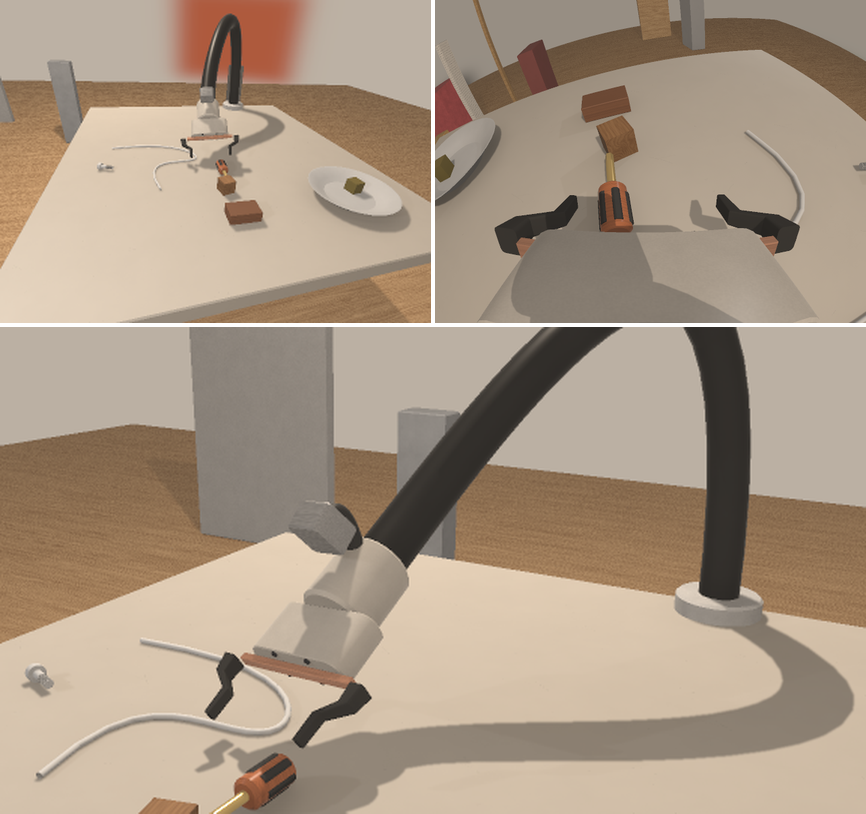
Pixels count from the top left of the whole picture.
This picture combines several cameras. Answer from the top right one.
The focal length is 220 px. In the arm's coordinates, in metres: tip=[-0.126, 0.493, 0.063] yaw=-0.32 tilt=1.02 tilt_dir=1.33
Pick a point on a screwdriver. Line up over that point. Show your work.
Screwdriver: pixel (614, 202)
Where the gripper would land, going straight down: (653, 228)
Error right in the picture ≈ -0.024 m
Error up in the picture ≈ 0.009 m
Picture right, in the arm's axes = (cos(yaw), sin(yaw)) = (cos(-0.32), sin(-0.32)) = (0.949, -0.315)
Picture up, in the arm's axes = (-sin(yaw), cos(yaw)) = (0.315, 0.949)
Move = error right × picture right + error up × picture up = -0.024 × (0.949, -0.315) + 0.009 × (0.315, 0.949) = (-0.020, 0.016) m
Goal = tip + move = (-0.126, 0.493) + (-0.020, 0.016) = (-0.146, 0.509) m
Length of the move = √((-0.020)² + 0.016²) = 0.026 m
Lined up to begin with (within 0.02 m)? 0.026 ≥ 0.02, so no
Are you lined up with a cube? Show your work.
Cube: pixel (617, 138)
Where the gripper would land, going straight down: (653, 228)
Error right in the picture ≈ -0.028 m
Error up in the picture ≈ 0.077 m
Picture right, in the arm's axes = (cos(yaw), sin(yaw)) = (cos(-0.32), sin(-0.32)) = (0.949, -0.315)
Picture up, in the arm's axes = (-sin(yaw), cos(yaw)) = (0.315, 0.949)
Move = error right × picture right + error up × picture up = -0.028 × (0.949, -0.315) + 0.077 × (0.315, 0.949) = (-0.002, 0.082) m
Goal = tip + move = (-0.126, 0.493) + (-0.002, 0.082) = (-0.128, 0.575) m
Length of the move = √((-0.002)² + 0.082²) = 0.082 m
Lined up (within 0.02 m)? 0.082 ≥ 0.02, so no
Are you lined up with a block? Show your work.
Block: pixel (605, 103)
Where the gripper would land, going straight down: (653, 228)
Error right in the picture ≈ -0.052 m
Error up in the picture ≈ 0.153 m
Picture right, in the arm's axes = (cos(yaw), sin(yaw)) = (cos(-0.32), sin(-0.32)) = (0.949, -0.315)
Picture up, in the arm's axes = (-sin(yaw), cos(yaw)) = (0.315, 0.949)
Move = error right × picture right + error up × picture up = -0.052 × (0.949, -0.315) + 0.153 × (0.315, 0.949) = (-0.001, 0.162) m
Goal = tip + move = (-0.126, 0.493) + (-0.001, 0.162) = (-0.127, 0.655) m
Length of the move = √((-0.001)² + 0.162²) = 0.162 m
Lined up (within 0.02 m)? 0.162 ≥ 0.02, so no
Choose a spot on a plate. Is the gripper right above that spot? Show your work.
Plate: pixel (464, 152)
Where the gripper would land, going straight down: (653, 228)
Error right in the picture ≈ -0.304 m
Error up in the picture ≈ 0.123 m
Picture right, in the arm's axes = (cos(yaw), sin(yaw)) = (cos(-0.32), sin(-0.32)) = (0.949, -0.315)
Picture up, in the arm's axes = (-sin(yaw), cos(yaw)) = (0.315, 0.949)
Move = error right × picture right + error up × picture up = -0.304 × (0.949, -0.315) + 0.123 × (0.315, 0.949) = (-0.250, 0.212) m
Goal = tip + move = (-0.126, 0.493) + (-0.250, 0.212) = (-0.376, 0.705) m
Length of the move = √((-0.250)² + 0.212²) = 0.328 m
Lined up (within 0.02 m)? 0.328 ≥ 0.02, so no
